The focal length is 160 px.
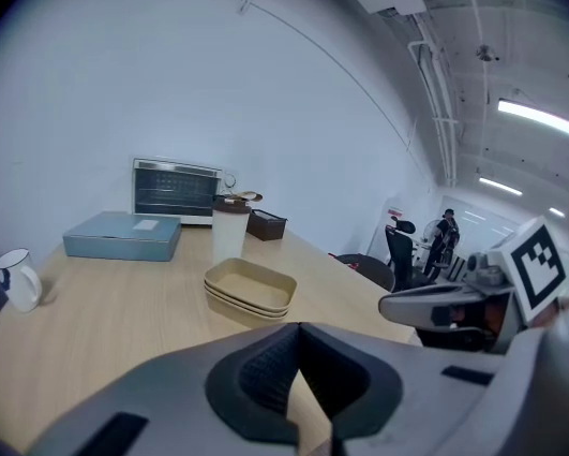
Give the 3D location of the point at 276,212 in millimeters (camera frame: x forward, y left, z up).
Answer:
(1172, 55, 110)

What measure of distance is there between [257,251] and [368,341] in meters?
0.54

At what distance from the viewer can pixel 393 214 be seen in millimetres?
1993

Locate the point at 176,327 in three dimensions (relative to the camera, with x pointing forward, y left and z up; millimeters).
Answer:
(207, 179, -157)

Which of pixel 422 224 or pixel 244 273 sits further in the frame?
pixel 422 224

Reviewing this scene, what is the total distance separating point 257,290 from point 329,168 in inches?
49.47

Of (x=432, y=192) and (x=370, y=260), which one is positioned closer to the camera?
(x=370, y=260)

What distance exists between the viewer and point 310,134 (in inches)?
43.70

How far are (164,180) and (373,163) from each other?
6.270ft

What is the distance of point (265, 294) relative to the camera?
1.092 ft

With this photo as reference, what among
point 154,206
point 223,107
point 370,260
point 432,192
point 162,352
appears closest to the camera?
point 162,352

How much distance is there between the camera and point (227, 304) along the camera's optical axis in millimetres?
245

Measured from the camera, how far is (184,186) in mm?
570

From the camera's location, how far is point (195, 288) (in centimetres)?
31.4

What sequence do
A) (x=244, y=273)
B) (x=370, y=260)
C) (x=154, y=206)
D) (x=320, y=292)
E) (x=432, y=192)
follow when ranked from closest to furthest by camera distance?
(x=244, y=273) → (x=320, y=292) → (x=154, y=206) → (x=370, y=260) → (x=432, y=192)

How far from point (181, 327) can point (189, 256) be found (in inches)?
10.02

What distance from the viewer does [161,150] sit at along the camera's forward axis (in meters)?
0.67

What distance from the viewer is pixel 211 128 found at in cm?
76.5

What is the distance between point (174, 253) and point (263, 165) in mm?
768

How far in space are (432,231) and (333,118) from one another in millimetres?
3305

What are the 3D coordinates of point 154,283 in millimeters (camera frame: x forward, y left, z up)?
(285, 281, -114)

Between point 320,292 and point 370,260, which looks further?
point 370,260

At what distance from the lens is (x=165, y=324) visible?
20.6 cm
